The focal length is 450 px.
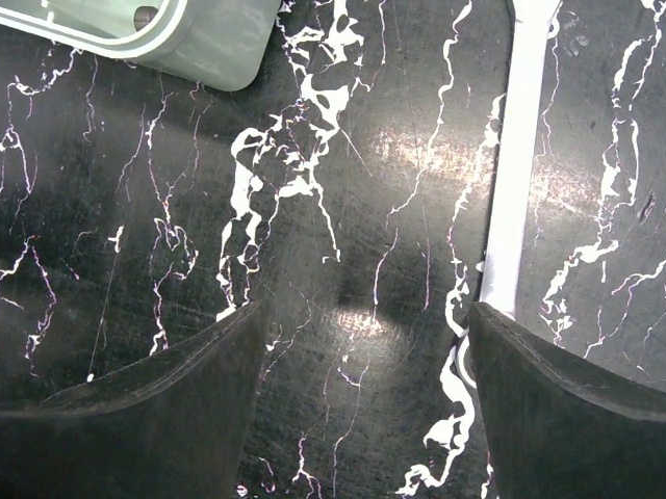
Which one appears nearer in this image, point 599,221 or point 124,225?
point 599,221

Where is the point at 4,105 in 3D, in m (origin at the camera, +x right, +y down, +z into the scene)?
(-0.197, -0.087, 0.288)

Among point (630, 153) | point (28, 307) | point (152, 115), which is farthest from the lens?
point (28, 307)

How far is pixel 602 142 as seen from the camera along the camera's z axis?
22.5 centimetres

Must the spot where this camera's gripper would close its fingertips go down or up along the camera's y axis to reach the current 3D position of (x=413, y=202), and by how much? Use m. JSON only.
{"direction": "up", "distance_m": 0.045}

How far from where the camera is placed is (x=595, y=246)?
0.23m

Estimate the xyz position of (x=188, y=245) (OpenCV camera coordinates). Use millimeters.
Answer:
(-84, -2, 272)

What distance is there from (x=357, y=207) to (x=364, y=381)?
9.9cm

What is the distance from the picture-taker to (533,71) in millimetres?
223

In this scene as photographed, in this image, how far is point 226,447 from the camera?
11.1cm

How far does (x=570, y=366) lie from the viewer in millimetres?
87

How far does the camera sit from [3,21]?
0.16 meters

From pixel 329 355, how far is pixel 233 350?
15.0 centimetres

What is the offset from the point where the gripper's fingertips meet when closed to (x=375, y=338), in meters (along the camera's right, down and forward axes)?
(0.019, 0.031, 0.105)

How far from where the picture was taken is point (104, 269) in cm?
28.3

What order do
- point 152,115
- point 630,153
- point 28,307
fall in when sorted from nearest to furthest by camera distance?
point 630,153, point 152,115, point 28,307

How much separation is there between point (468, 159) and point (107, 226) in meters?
0.21

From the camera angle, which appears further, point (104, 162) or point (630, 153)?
point (104, 162)

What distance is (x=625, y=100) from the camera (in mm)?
221

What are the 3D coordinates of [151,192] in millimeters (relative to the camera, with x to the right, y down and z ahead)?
(-106, -33, 274)

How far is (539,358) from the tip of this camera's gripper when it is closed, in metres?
0.07

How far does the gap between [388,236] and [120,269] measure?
163mm

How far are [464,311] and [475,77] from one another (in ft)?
0.41

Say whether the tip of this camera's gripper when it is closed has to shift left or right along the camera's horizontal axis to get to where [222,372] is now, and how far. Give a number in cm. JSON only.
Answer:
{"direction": "left", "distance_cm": 3.1}

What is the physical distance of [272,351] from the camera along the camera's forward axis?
267mm
